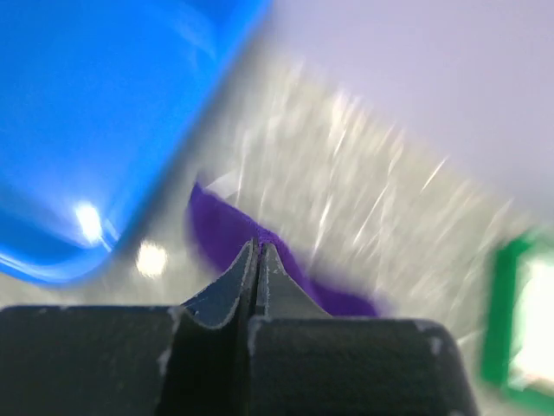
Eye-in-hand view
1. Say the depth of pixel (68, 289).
Its depth is about 0.345 m.
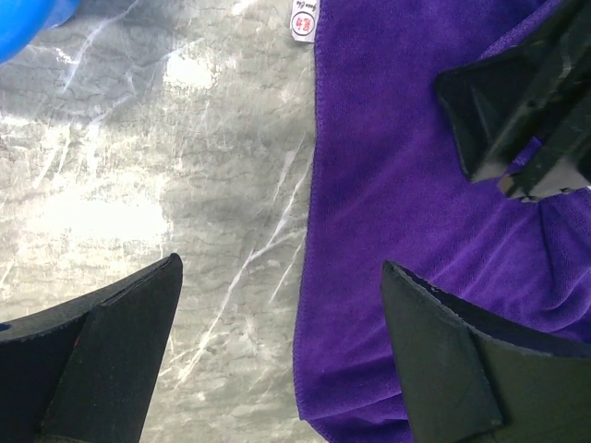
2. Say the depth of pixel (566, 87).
Its depth is about 0.138 m.
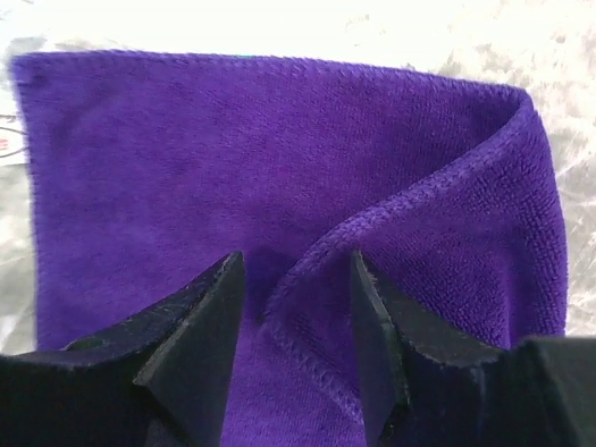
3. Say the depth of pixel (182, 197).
Its depth is about 0.157 m.
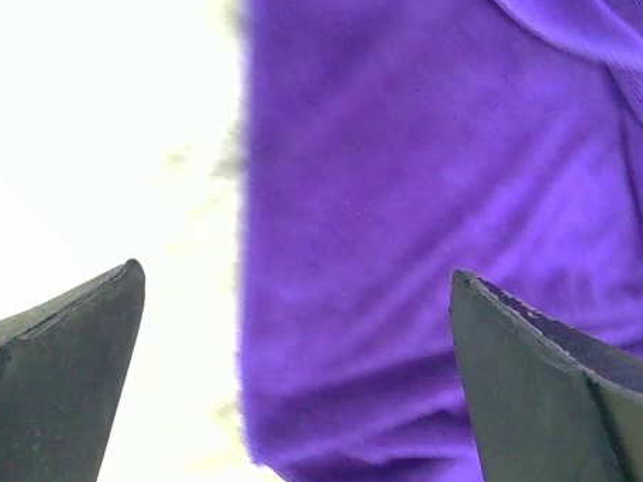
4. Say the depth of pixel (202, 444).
Its depth is about 0.287 m.
